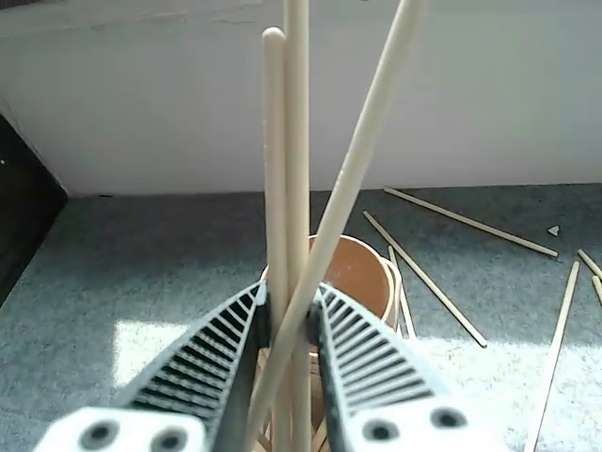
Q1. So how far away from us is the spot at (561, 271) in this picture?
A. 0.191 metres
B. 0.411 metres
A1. B. 0.411 metres

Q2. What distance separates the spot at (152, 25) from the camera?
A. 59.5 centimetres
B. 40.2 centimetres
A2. B. 40.2 centimetres

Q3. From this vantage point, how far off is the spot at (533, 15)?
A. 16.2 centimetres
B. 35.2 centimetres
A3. B. 35.2 centimetres

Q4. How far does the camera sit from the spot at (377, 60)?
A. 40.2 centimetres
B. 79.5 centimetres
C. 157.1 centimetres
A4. A. 40.2 centimetres

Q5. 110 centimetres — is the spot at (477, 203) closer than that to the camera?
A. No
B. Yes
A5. B. Yes

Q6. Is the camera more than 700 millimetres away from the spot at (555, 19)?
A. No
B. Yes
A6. A. No

